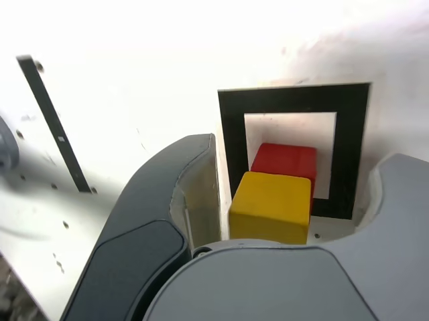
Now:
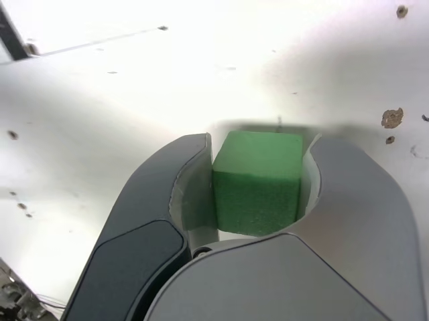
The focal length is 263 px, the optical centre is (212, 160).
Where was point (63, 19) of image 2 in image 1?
[118, 183]
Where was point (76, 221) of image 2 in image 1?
hidden
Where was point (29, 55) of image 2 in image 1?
[91, 192]
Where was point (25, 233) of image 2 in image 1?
[56, 280]
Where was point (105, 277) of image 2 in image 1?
on the gripper
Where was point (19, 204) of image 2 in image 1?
[56, 262]
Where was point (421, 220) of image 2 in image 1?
out of view
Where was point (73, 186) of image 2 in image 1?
hidden
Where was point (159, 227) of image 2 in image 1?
on the gripper
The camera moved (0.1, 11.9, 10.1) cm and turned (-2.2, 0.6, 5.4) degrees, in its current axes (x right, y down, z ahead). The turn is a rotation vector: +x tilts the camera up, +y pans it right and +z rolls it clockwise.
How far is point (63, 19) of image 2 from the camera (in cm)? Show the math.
Match in image 1: (118, 183)
Lens distortion: small
Corrected for the turn = (118, 183) rotated by (2.2, -0.6, -5.4) degrees = (117, 182)
Parallax in y = 182 − 19 = 163 px
Pixels from centre = 182 − 160 = 22 px
Depth = (focal length × move down − pixels from centre × move ahead) ÷ parallax = (263 × 11.9 − 22 × 10.1) ÷ 163 = (3129.7 − 222.2) ÷ 163 = 2907.5 ÷ 163 = 17.8 cm
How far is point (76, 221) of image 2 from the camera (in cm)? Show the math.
Match in image 1: hidden, so can't triangulate
Depth ≈ 31.0 cm
